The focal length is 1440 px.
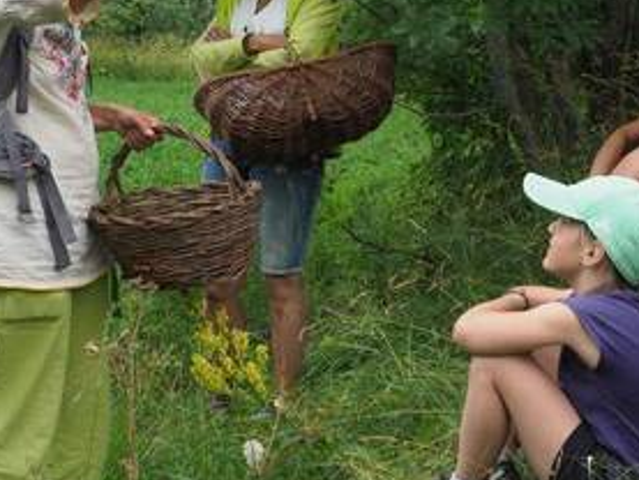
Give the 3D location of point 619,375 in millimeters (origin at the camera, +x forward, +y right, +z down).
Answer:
(3511, 737, 335)

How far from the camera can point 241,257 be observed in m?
3.83

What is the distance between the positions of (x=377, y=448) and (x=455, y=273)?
1.41m

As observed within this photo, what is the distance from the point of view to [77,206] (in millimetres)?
3527

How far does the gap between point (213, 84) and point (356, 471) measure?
4.91 ft

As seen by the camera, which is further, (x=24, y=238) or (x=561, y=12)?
(x=561, y=12)

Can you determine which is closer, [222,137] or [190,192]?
[190,192]

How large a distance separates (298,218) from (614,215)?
5.52 ft

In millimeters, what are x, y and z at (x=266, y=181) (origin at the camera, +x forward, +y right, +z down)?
(5008, -175, -201)

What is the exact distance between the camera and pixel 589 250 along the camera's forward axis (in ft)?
11.9

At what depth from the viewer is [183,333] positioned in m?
5.85

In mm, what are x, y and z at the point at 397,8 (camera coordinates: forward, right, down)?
(4974, 269, -798)

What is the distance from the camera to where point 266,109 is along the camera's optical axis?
461cm

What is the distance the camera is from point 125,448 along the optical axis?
421 centimetres

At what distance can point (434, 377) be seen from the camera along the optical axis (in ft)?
15.0

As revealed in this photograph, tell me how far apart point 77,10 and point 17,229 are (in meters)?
0.52

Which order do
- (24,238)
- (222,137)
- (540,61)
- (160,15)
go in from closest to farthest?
(24,238)
(222,137)
(540,61)
(160,15)

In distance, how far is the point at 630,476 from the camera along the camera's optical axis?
11.5 ft

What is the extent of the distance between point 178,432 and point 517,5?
1.78 meters

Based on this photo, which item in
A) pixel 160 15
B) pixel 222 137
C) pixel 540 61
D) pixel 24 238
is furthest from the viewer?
pixel 160 15

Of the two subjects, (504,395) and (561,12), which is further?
(561,12)

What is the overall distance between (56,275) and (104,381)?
1.13 feet

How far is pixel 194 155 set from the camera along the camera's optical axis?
1139cm
